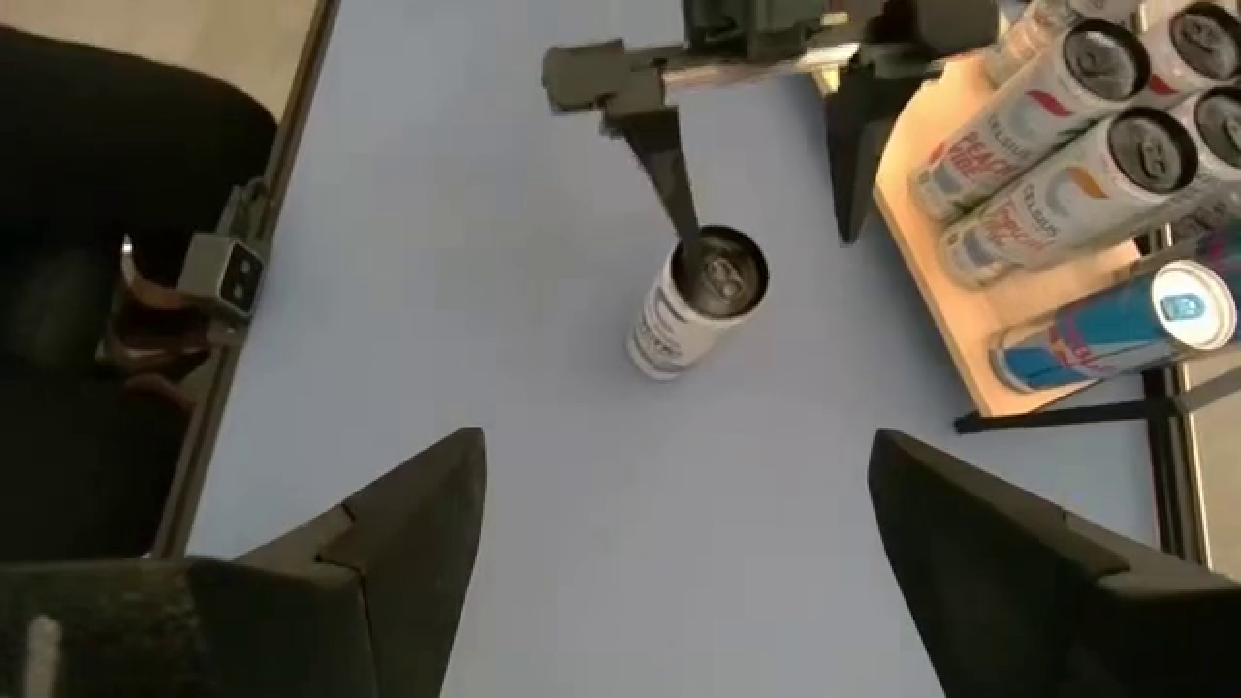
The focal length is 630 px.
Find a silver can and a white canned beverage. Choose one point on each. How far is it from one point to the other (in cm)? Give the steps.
Silver can: at (1191, 41), depth ~ 36.0 cm
White canned beverage: at (1088, 76), depth ~ 35.0 cm
Offset in the image plane ~ 7.0 cm
Depth offset = 36.0 - 35.0 = 1.0 cm
Total distance = sqrt(offset in the image plane**2 + depth offset**2) = sqrt(7.0**2 + 1.0**2) = 7.1 cm
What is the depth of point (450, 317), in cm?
45.6
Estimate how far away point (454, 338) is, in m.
0.45
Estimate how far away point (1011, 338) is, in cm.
45.0
